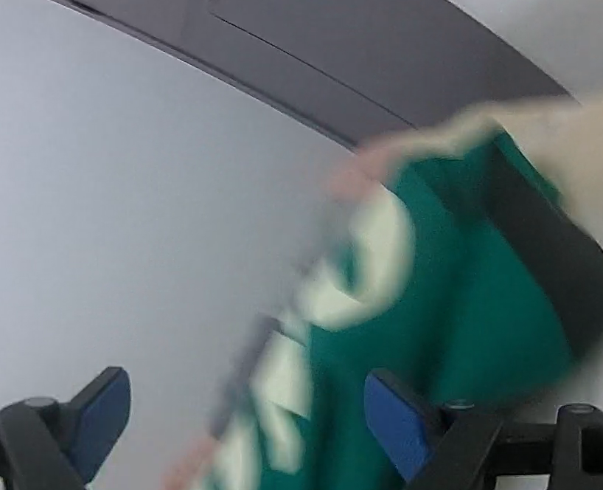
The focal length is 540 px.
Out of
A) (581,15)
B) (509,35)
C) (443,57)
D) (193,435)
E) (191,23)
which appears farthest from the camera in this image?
(193,435)

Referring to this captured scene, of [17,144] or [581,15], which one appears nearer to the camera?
[581,15]

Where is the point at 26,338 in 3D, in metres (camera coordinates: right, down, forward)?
(-0.826, 0.284, 1.486)

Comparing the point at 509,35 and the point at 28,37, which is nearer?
the point at 509,35

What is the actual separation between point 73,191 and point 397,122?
96.0 cm

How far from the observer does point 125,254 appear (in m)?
1.572

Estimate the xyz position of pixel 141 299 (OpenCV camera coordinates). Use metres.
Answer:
(-0.479, 0.165, 1.582)

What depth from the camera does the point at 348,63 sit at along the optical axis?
4.012ft

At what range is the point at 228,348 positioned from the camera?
1647mm

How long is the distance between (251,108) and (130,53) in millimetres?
419

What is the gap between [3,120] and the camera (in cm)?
147.1

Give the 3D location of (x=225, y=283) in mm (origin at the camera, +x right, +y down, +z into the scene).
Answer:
(-231, 117, 1648)

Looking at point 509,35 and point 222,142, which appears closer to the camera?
point 509,35

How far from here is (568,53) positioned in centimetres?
80.1

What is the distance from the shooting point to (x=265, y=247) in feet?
5.514

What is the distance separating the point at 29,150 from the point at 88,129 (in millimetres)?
198

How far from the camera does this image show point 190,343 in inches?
63.69

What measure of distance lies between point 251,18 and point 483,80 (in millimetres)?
549

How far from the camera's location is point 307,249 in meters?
1.715

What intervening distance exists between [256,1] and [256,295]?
886 mm

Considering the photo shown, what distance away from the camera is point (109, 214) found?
1560 millimetres

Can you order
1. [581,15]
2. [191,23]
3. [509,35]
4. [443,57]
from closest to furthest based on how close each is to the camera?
[581,15]
[509,35]
[443,57]
[191,23]

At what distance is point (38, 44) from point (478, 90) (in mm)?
1304
